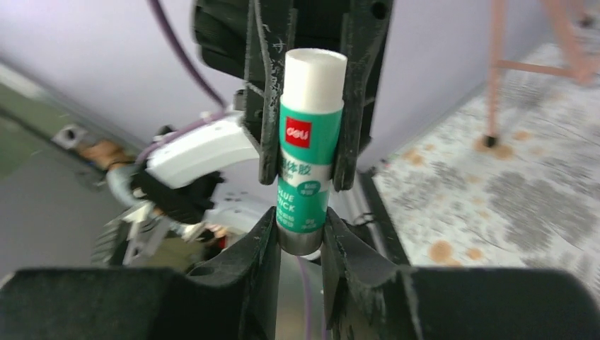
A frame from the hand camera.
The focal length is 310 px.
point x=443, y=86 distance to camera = 28.0 inches.
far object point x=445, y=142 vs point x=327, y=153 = Point x=445, y=142.
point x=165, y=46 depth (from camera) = 23.8 inches.
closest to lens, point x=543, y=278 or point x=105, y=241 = Point x=543, y=278.
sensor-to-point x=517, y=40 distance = 25.3 inches.
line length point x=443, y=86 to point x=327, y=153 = 28.3 inches.
